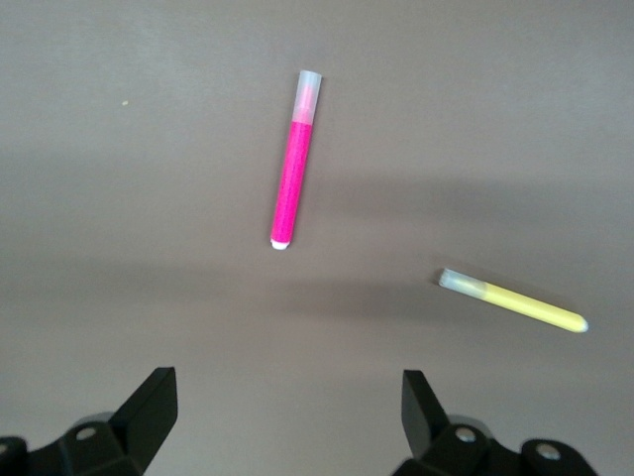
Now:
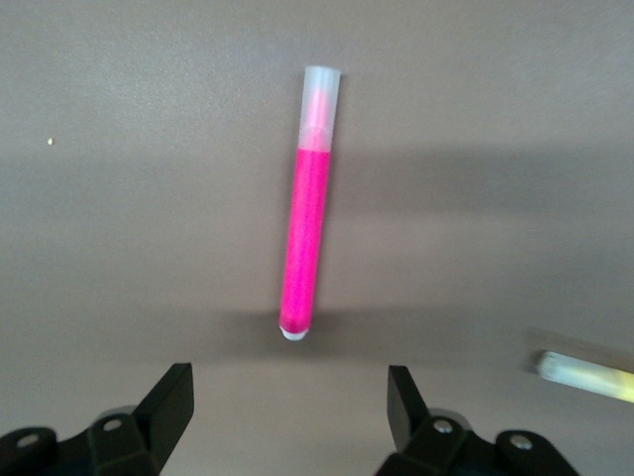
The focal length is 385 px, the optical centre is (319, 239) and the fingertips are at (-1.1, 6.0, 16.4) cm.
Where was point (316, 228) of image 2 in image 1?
[300, 172]
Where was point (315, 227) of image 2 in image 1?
[299, 171]
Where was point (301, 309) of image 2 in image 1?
[286, 225]
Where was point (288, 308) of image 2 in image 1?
[278, 223]
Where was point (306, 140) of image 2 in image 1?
[297, 115]
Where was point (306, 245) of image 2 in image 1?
[293, 183]
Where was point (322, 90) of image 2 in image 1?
[309, 86]
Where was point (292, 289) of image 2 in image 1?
[282, 210]
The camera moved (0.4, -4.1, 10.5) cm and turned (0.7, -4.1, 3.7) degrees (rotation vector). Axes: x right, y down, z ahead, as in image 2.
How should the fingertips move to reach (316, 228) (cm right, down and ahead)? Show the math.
In image 1: (300, 172)
Lens distortion: small
With the camera's turn undone = (300, 172) rotated by (-0.7, 4.1, -3.7) degrees = (323, 177)
Parallax in y = 177 - 228 = -51 px
Pixels from centre = 177 - 239 = -62 px
Depth = (focal length × move down - pixels from centre × move ahead) / parallax = (385 × (-4.1) - (-62) × 10.5) / (-51) = (-1578.5 - (-651)) / (-51) = -927.5 / (-51) = 18.2 cm
Right of the camera = (x - centre x) × depth / focal length = (316 - 319) × 18.2 / 385 = -0.1 cm
Down from the camera = (y - centre y) × depth / focal length = (228 - 239) × 18.2 / 385 = -0.5 cm
From the fingertips = (right, down, depth) - fingertips = (-0.1, -0.5, 18.2) - (-1.1, 6.0, 16.4) = (1.0, -6.5, 1.8) cm
Between the fingers? no
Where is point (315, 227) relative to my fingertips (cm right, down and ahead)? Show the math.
In image 1: (299, 171)
Lens distortion: small
With the camera's turn undone = (299, 171) rotated by (-0.7, 4.1, -3.7) degrees = (322, 176)
Parallax in y = 176 - 227 = -51 px
Pixels from centre = 176 - 239 = -63 px
Depth = (focal length × move down - pixels from centre × move ahead) / parallax = (385 × (-4.1) - (-63) × 10.5) / (-51) = (-1578.5 - (-661.5)) / (-51) = -917 / (-51) = 18.0 cm
Right of the camera = (x - centre x) × depth / focal length = (315 - 319) × 18.0 / 385 = -0.2 cm
Down from the camera = (y - centre y) × depth / focal length = (227 - 239) × 18.0 / 385 = -0.6 cm
From the fingertips = (right, down, depth) - fingertips = (-0.2, -0.6, 18.0) - (-1.1, 6.0, 16.4) = (0.9, -6.6, 1.6) cm
Between the fingers? no
